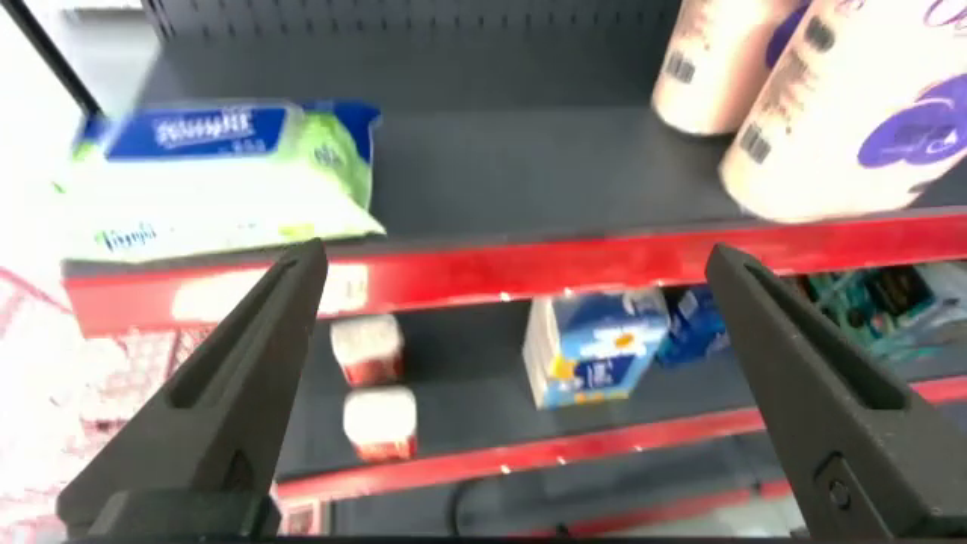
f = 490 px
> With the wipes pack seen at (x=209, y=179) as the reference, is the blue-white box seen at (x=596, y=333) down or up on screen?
down
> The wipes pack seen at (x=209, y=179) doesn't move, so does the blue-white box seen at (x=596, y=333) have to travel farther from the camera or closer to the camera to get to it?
closer
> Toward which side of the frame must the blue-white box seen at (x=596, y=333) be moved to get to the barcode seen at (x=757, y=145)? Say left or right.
right
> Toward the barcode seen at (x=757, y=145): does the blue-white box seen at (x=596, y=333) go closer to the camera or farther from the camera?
closer
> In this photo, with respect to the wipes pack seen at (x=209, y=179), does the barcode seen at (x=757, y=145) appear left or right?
right
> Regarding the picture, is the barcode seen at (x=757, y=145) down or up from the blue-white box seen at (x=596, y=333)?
up
